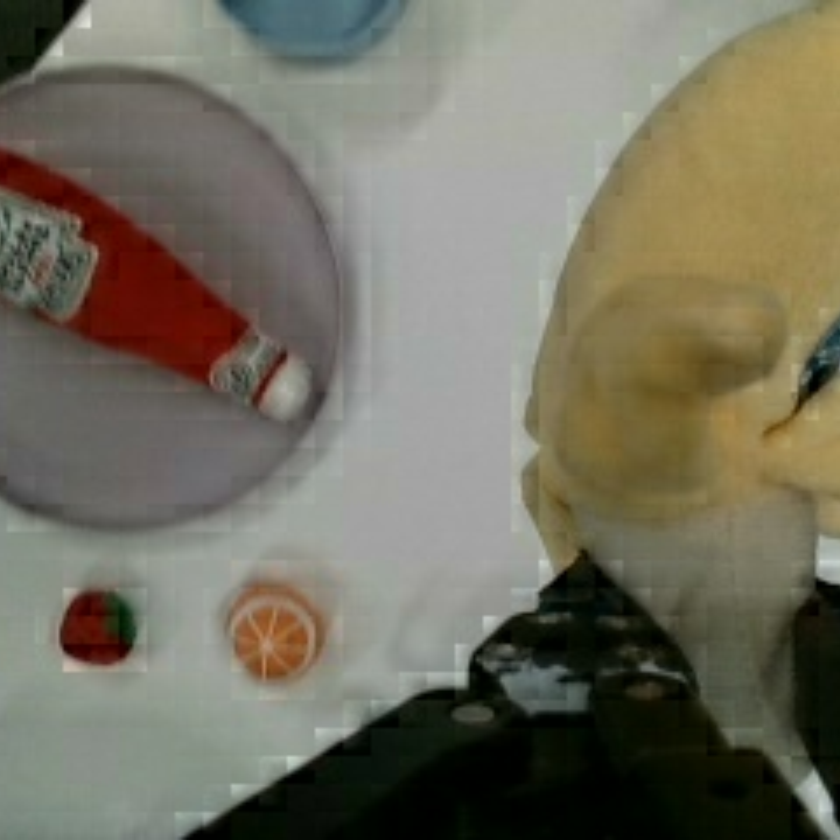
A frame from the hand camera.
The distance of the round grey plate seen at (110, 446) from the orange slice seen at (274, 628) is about one hundred thirty-five millimetres.
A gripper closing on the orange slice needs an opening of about forty-nine millimetres.
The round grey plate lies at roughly five hundred ninety-three millimetres from the camera.
